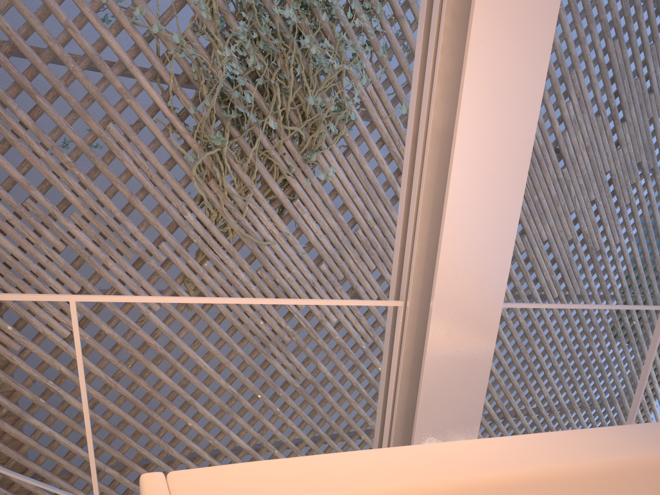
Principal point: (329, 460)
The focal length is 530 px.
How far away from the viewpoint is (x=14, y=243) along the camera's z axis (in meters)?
3.11

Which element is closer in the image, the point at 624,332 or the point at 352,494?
the point at 352,494

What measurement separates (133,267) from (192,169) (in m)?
0.44

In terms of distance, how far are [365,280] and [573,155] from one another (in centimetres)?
143

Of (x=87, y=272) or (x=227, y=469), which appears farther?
(x=87, y=272)

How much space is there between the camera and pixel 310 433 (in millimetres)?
2857

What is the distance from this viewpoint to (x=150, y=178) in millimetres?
1998

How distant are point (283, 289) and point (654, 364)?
128 inches

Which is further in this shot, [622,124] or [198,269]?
[622,124]

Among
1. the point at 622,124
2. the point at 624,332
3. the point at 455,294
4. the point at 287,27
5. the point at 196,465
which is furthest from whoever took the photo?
the point at 624,332

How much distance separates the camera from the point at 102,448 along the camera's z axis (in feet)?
7.54

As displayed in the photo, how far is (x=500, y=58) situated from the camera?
789mm

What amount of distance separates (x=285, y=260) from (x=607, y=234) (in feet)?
7.12

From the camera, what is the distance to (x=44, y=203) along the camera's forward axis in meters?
1.87

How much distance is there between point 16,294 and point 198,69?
1644mm

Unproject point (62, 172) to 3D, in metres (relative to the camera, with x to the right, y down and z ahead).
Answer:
(-0.94, -1.01, 1.86)

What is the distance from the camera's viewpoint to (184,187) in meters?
2.12

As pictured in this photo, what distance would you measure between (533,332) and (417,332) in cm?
424

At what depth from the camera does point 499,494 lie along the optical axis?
0.62 m

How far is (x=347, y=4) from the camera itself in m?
2.14

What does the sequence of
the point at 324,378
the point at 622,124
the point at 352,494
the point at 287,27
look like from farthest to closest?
the point at 622,124, the point at 324,378, the point at 287,27, the point at 352,494

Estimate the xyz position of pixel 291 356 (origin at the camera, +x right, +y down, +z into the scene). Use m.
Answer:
(-0.18, -0.50, 2.55)

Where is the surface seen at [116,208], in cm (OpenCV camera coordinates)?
(-80, -94, 198)
